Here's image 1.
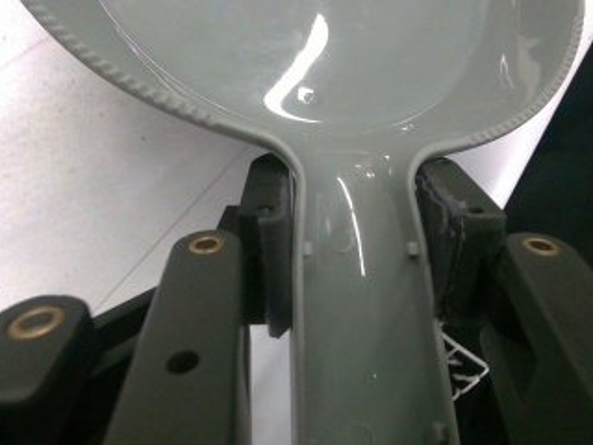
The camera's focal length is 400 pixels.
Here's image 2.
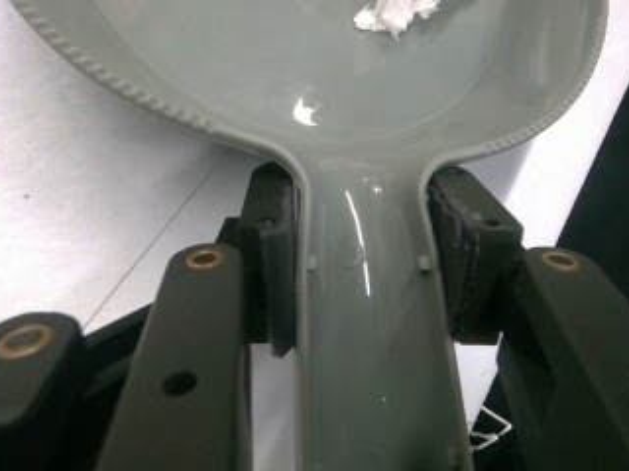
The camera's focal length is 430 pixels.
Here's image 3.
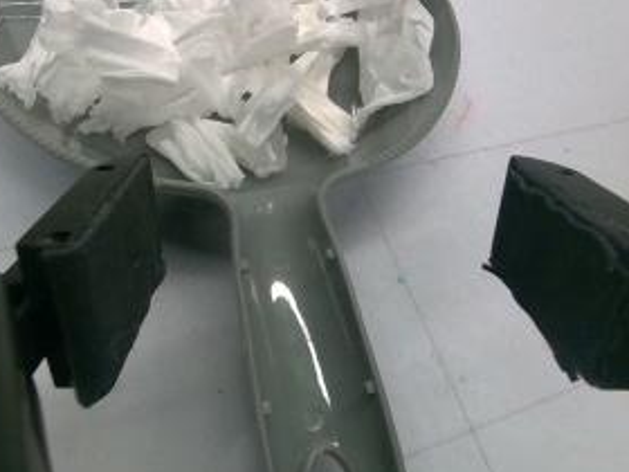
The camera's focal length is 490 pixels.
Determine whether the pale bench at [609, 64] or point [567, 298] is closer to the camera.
point [567, 298]

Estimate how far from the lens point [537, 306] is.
9.4 centimeters

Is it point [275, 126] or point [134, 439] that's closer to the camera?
point [134, 439]

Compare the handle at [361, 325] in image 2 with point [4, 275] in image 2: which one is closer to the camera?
the handle at [361, 325] in image 2

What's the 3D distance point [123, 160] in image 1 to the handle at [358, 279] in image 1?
10.8 centimeters

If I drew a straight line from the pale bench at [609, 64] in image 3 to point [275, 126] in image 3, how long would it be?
17.4 centimeters

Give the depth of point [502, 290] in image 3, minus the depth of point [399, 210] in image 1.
6.8 centimeters

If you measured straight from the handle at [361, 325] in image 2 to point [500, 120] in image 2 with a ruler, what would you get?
7.0 centimeters

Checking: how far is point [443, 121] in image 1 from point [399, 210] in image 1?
4.1 centimeters

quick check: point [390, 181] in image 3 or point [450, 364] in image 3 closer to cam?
point [450, 364] in image 3

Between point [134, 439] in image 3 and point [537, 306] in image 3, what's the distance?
10.2 centimeters

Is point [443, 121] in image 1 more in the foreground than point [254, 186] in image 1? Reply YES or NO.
NO

